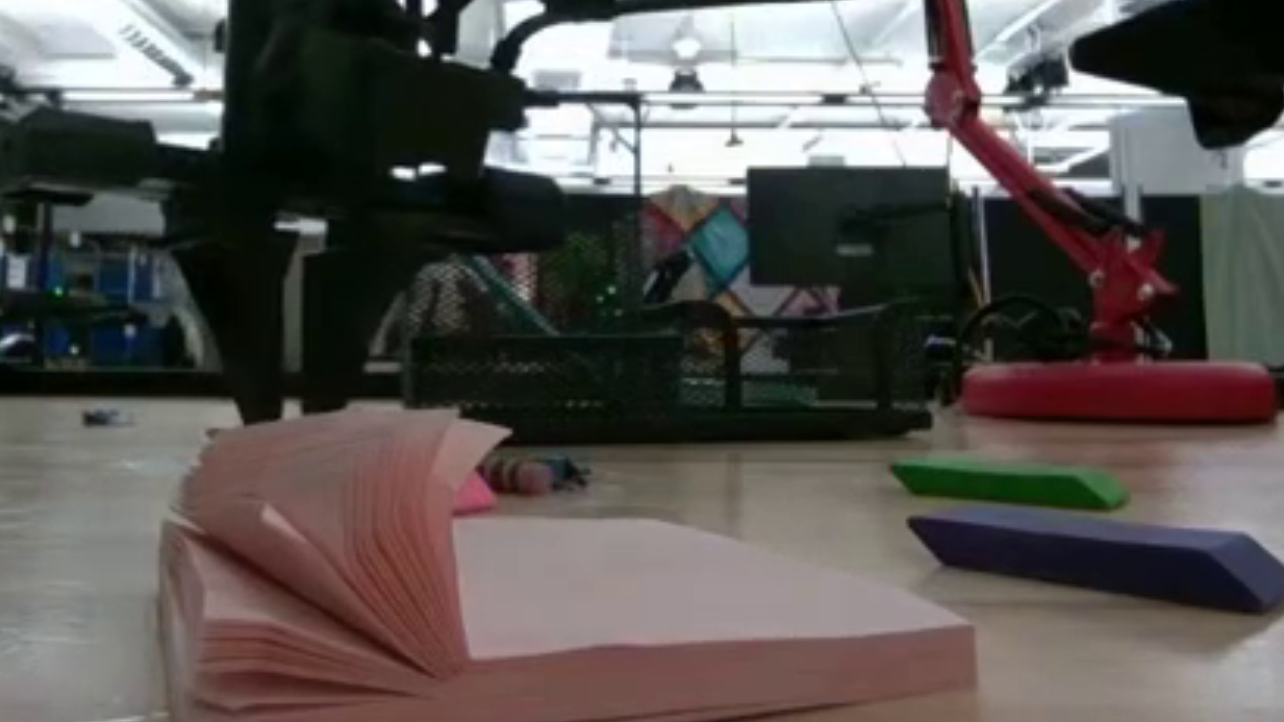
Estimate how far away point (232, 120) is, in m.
0.321
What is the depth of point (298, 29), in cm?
30.5
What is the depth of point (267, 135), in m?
0.301
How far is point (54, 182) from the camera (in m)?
0.265
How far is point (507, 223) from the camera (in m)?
0.350
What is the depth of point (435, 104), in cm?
27.8
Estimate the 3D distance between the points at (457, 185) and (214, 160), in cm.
9.5
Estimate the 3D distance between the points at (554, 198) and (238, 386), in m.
0.124
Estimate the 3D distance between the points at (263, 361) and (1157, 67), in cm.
35.8
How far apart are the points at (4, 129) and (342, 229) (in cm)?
11.0
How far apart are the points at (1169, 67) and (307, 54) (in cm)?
33.4
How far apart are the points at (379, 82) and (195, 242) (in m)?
0.082
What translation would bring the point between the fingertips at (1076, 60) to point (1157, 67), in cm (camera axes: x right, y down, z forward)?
2.2, 0.6, -1.9
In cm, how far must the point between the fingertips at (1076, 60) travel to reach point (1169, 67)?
3.4
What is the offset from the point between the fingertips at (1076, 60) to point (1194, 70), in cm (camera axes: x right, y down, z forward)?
3.3, 0.8, -2.6
